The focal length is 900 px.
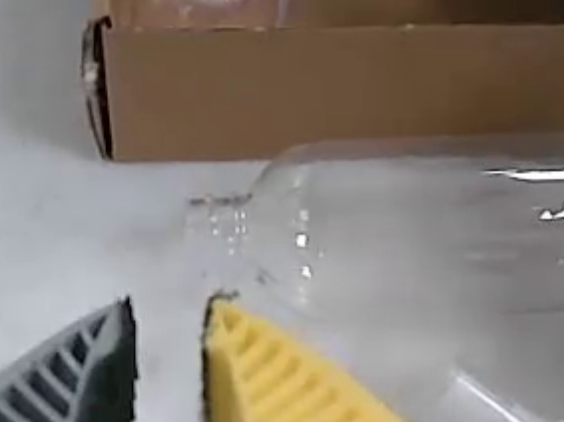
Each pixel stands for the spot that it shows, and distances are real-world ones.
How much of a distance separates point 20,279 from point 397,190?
9.6 centimetres

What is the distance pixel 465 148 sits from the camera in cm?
24.3

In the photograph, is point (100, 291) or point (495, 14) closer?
point (100, 291)

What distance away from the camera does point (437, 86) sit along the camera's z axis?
225 mm

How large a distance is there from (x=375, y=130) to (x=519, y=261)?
1.88 inches

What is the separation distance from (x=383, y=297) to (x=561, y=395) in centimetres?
4.3

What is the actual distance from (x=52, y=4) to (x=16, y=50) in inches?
0.85

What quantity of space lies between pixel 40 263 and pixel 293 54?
7.8 centimetres

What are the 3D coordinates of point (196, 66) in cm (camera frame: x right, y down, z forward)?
(-2.0, -3.4, 20.7)

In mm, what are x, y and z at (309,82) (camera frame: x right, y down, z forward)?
(7, -31, 217)

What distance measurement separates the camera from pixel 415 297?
0.216m

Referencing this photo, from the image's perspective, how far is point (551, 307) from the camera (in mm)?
218

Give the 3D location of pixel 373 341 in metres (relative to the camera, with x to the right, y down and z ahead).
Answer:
(0.020, 0.029, 0.209)

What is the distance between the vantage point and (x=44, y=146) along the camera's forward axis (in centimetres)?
23.2

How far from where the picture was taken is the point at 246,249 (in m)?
0.219

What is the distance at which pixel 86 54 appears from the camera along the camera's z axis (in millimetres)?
204

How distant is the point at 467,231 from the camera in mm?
228

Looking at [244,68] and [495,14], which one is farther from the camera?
[495,14]

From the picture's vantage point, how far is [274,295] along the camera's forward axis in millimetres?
213

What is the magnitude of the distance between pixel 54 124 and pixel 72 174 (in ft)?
0.059
